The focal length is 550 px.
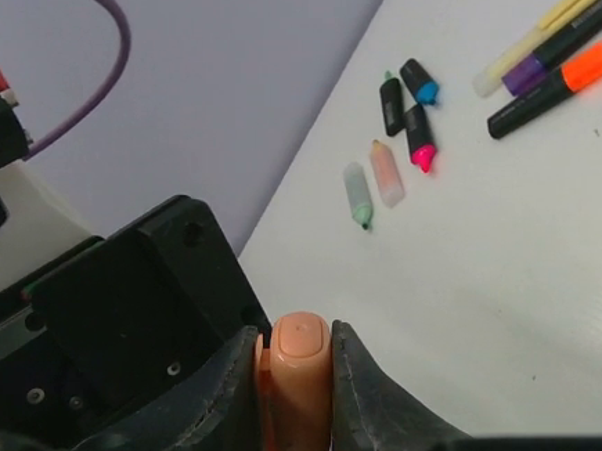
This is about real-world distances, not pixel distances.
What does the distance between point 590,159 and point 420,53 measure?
29.6cm

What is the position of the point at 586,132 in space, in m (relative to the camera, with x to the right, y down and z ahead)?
(0.208, -0.068, 0.396)

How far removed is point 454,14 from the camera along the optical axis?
1.991ft

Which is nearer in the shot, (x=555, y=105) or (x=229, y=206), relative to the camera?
(x=555, y=105)

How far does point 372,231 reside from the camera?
1.814ft

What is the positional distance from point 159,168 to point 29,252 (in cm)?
56.8

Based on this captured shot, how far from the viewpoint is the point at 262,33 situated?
732 mm

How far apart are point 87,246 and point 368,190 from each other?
1.432 feet

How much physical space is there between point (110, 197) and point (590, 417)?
601 millimetres

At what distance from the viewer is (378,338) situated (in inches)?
18.71

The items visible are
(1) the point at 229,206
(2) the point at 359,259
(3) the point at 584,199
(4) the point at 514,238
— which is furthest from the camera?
(1) the point at 229,206

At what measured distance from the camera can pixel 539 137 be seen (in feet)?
1.41

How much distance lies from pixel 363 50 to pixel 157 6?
0.27 m

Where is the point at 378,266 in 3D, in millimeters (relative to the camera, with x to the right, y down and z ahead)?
(74, 39, 520)

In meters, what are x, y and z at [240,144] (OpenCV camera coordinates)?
(-0.083, -0.110, 0.760)

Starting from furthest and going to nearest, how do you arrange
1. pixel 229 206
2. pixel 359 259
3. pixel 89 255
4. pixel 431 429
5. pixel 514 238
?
pixel 229 206 → pixel 359 259 → pixel 514 238 → pixel 89 255 → pixel 431 429

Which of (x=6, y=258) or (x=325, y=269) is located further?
(x=325, y=269)

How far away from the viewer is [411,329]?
44.8cm

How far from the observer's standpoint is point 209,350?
7.32 inches

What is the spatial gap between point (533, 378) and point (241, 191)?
1.700 feet

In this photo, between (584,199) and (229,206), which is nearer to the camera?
(584,199)

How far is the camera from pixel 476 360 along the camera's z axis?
1.255ft

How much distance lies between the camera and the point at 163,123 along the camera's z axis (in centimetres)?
71.5
